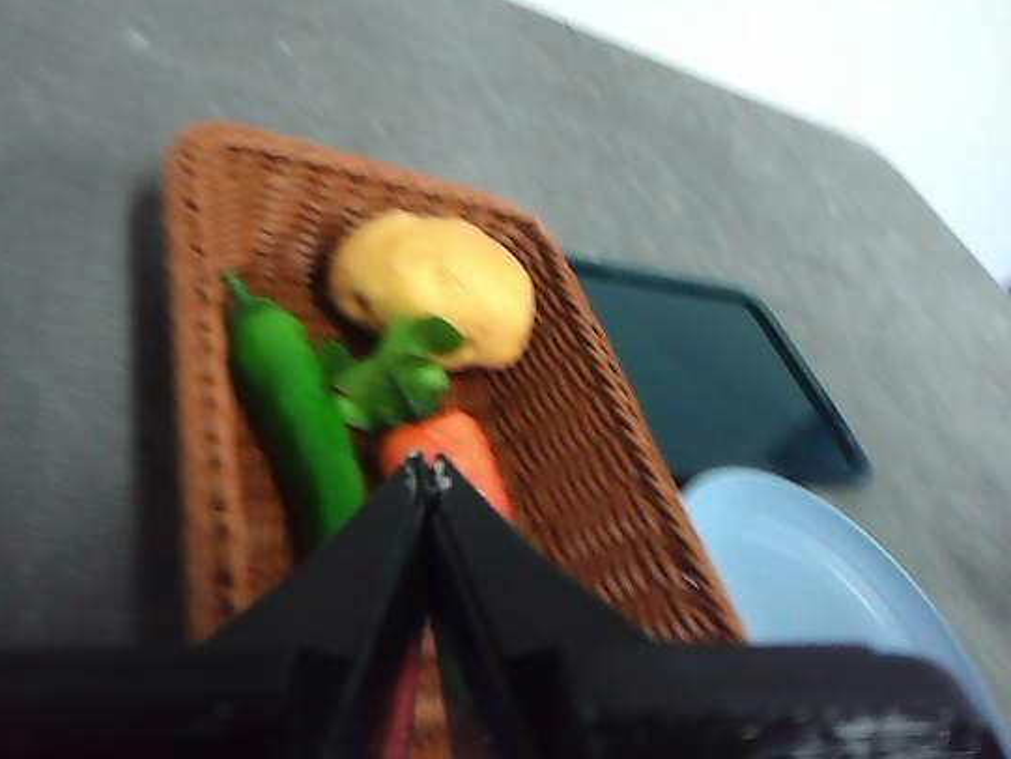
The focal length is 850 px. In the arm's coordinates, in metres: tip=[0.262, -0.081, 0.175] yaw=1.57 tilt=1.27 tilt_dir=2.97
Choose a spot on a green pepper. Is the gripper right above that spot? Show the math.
Green pepper: pixel (296, 414)
Where the gripper would land: below the picture
Offset right in the picture ≈ 0.012 m
Offset up in the picture ≈ 0.120 m
Picture right, in the arm's axes = (cos(yaw), sin(yaw)) = (cos(1.57), sin(1.57)) = (0.001, 1.000)
Picture up, in the arm's axes = (-sin(yaw), cos(yaw)) = (-1.000, 0.001)
Move = offset right × picture right + offset up × picture up = 0.012 × (0.001, 1.000) + 0.120 × (-1.000, 0.001) = (-0.120, 0.012) m
Goal = tip + move = (0.262, -0.081) + (-0.120, 0.012) = (0.142, -0.069) m
Length of the move = √((-0.120)² + 0.012²) = 0.121 m
Lined up (within 0.02 m)? 0.121 ≥ 0.02, so no
